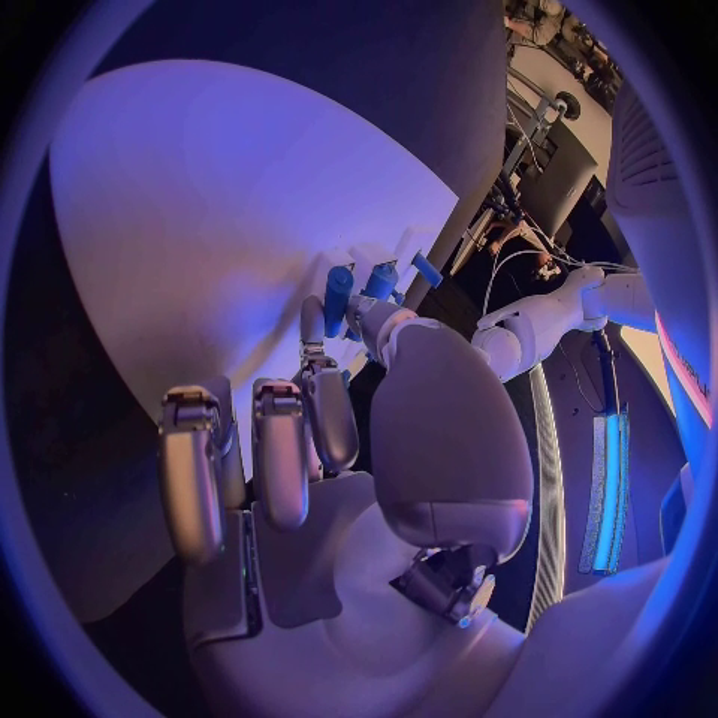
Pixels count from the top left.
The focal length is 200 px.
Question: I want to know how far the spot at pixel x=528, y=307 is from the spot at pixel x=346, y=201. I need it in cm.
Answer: approx 40.7 cm

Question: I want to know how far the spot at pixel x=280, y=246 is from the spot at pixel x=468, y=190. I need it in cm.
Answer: approx 38.5 cm

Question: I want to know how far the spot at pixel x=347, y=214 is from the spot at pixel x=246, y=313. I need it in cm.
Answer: approx 7.3 cm

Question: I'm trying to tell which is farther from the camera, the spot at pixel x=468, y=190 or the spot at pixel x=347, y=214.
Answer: My answer is the spot at pixel x=468, y=190.

